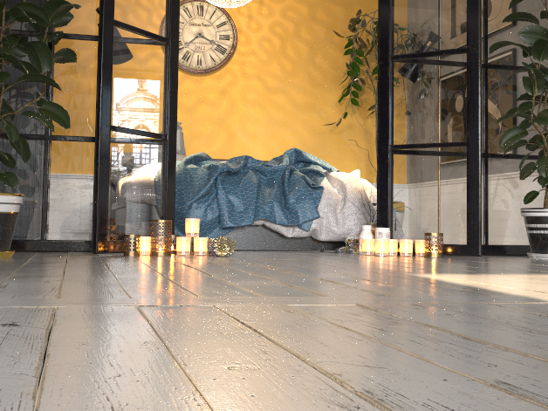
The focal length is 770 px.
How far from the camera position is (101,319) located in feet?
4.36

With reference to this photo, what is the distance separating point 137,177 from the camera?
4162 mm

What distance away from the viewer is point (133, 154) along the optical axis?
13.6 feet

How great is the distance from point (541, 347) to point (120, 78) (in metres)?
3.27

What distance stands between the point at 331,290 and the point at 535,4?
373cm

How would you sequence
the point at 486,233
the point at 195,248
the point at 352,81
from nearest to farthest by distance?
the point at 195,248, the point at 486,233, the point at 352,81

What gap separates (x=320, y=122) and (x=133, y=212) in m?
3.64

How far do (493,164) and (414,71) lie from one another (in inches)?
32.6

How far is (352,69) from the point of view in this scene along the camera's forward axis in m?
6.90

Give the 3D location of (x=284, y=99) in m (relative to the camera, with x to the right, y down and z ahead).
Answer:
(0.10, -1.02, 7.39)

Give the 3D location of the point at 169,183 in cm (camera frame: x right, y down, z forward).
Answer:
(-60, -13, 440)

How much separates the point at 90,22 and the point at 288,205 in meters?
1.69

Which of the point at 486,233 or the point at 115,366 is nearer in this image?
the point at 115,366

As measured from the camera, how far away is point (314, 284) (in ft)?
7.35

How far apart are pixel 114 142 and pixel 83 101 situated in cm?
48

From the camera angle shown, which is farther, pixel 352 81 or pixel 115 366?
pixel 352 81

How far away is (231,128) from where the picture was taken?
7250mm

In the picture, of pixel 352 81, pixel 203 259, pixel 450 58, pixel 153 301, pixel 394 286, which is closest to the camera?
pixel 153 301

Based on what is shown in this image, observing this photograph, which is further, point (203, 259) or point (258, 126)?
point (258, 126)

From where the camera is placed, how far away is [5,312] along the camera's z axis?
142 cm

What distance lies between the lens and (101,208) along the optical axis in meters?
3.91

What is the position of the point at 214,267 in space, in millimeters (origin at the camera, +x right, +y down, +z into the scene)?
(-232, 240, 3007)

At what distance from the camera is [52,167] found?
428 cm
